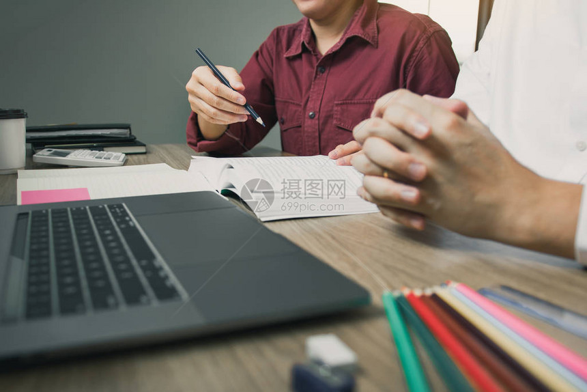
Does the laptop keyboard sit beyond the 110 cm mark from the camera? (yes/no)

No

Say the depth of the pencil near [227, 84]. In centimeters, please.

Roughly 99.9 cm.

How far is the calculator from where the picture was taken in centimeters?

It's about 101.3 cm away.

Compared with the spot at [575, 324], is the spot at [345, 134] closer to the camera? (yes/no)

No

